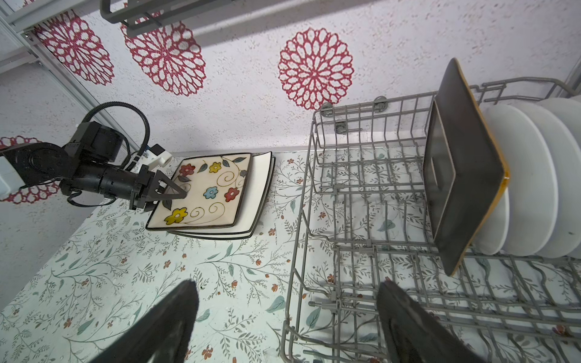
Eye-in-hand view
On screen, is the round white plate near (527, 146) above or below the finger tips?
Above.
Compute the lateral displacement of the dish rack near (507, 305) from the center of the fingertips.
27.3cm right.
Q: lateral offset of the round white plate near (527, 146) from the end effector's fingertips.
24.1cm right.
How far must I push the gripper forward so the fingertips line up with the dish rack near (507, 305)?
9.2cm.
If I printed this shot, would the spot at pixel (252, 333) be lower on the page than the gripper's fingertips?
Yes.
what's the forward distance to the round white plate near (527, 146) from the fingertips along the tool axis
12.9cm.
